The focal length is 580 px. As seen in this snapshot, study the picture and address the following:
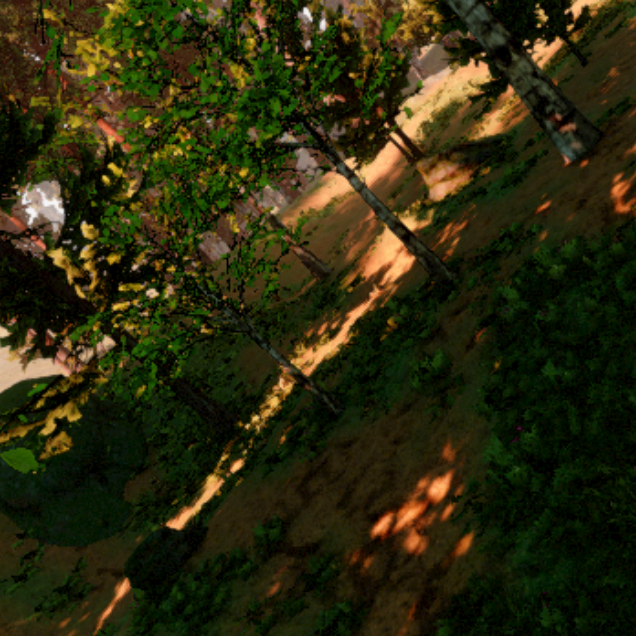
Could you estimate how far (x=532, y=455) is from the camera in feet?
19.2

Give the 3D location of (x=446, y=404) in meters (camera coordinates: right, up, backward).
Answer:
(1.84, -1.23, -8.05)

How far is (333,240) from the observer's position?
30555mm

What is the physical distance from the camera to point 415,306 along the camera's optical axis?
465 inches

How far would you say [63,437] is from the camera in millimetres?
13611

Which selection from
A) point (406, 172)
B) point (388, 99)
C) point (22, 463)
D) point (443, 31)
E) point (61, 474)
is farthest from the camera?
point (406, 172)

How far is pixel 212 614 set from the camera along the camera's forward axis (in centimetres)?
814

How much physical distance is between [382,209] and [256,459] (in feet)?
19.5

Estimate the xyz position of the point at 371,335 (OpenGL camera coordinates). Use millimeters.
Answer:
(1215, -380, -12530)

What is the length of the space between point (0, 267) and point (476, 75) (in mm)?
26822

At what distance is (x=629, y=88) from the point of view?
12363 mm

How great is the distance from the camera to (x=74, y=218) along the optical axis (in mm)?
14822

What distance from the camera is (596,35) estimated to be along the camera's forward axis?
60.8 feet

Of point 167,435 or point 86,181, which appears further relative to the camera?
point 167,435

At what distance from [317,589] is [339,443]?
3.15m

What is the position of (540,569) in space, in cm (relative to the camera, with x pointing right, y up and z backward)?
(181, -204, -454)

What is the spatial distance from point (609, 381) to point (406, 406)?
404 centimetres

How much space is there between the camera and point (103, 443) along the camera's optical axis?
731 inches

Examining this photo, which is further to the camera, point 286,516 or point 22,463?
point 286,516

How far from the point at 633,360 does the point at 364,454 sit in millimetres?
4603

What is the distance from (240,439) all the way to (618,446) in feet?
38.4

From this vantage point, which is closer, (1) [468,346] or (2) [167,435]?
(1) [468,346]

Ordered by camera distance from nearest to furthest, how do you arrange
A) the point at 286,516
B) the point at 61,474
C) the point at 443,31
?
1. the point at 286,516
2. the point at 443,31
3. the point at 61,474
